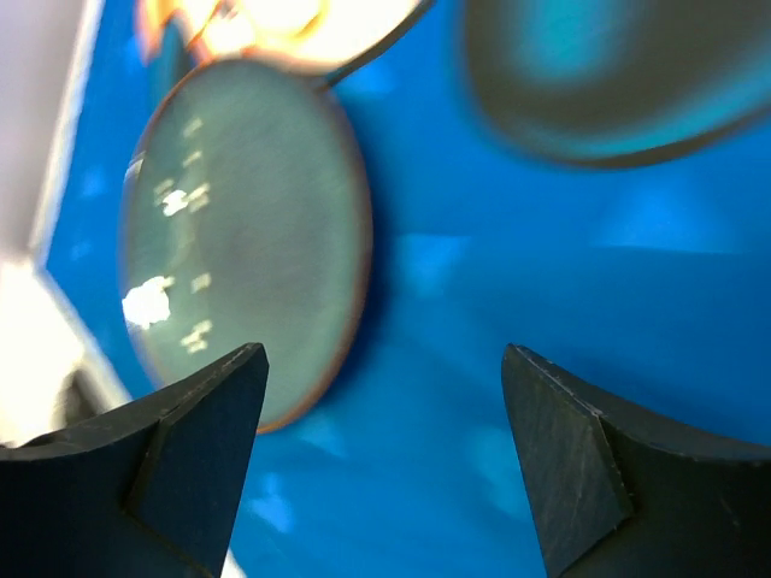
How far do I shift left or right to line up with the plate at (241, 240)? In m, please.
0.086 m left.
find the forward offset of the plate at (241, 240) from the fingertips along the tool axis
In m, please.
0.129 m.
